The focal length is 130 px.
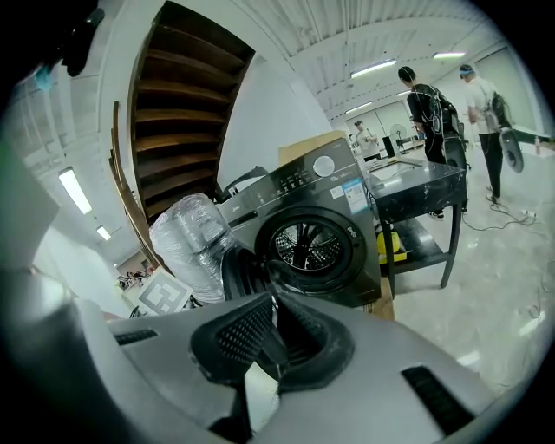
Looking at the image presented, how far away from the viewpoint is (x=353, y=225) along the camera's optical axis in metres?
0.437

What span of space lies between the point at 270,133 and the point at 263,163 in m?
0.384

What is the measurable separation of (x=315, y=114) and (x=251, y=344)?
7.446 feet

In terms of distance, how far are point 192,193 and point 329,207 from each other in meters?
2.012

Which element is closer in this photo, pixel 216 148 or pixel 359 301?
pixel 359 301

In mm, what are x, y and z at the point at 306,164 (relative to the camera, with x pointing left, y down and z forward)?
(-93, -198, 393)

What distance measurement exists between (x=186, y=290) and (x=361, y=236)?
1.759 feet

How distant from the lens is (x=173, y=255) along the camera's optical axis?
0.852m

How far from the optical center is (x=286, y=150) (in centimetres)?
100.9

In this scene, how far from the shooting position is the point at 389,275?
640 millimetres

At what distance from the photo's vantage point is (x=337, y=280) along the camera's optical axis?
1.909 feet

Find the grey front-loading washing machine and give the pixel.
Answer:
(323, 232)

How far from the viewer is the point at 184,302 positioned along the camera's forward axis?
0.143 metres

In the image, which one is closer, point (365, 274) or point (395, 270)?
point (365, 274)

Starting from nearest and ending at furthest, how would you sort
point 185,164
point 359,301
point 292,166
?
point 292,166 < point 359,301 < point 185,164

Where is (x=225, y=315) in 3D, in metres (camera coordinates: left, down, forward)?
(0.031, 0.053, 0.066)

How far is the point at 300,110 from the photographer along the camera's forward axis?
120.9 cm

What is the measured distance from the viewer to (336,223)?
0.457 meters
